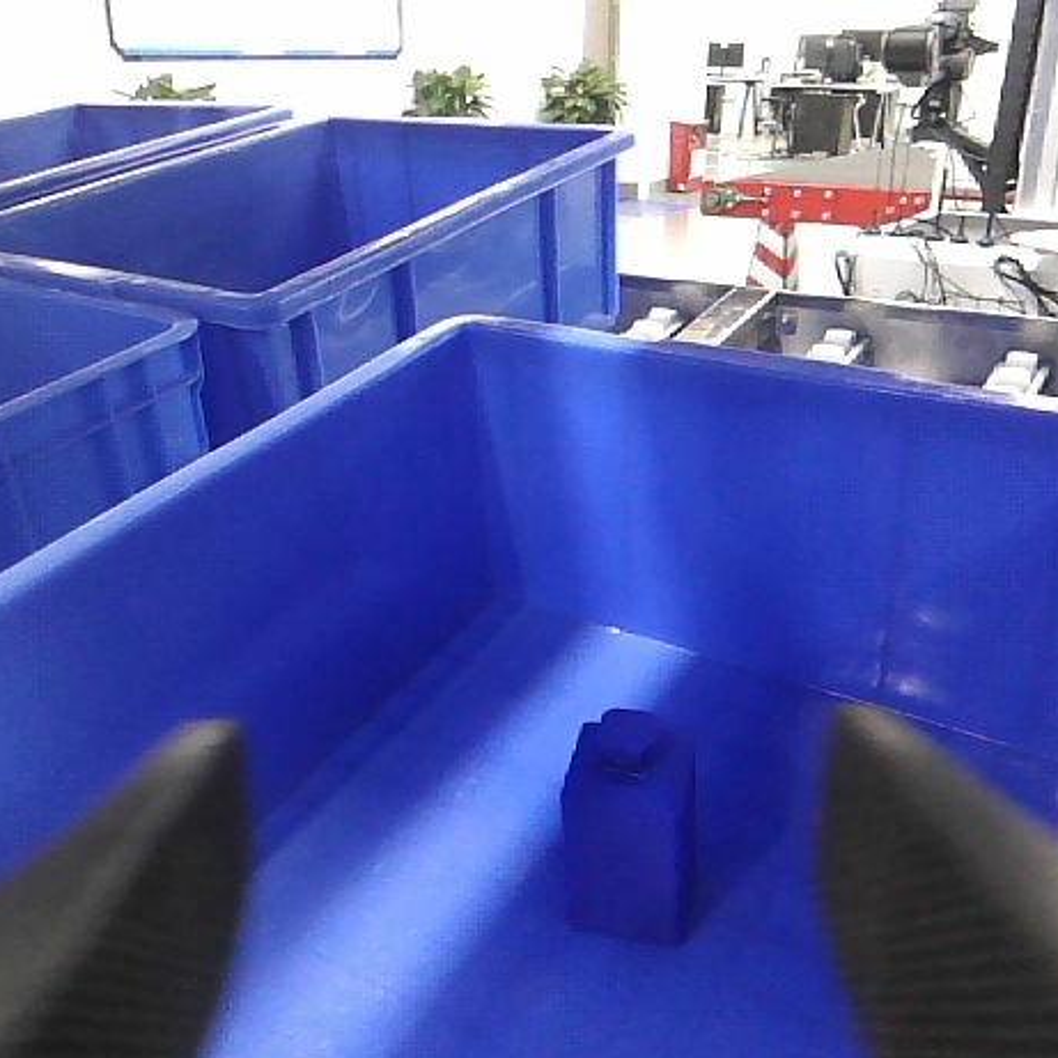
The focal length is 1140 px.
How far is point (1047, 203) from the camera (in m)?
2.01
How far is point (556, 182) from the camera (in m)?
0.87
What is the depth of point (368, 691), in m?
0.57
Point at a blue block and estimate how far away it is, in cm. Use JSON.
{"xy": [627, 804], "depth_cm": 41.7}
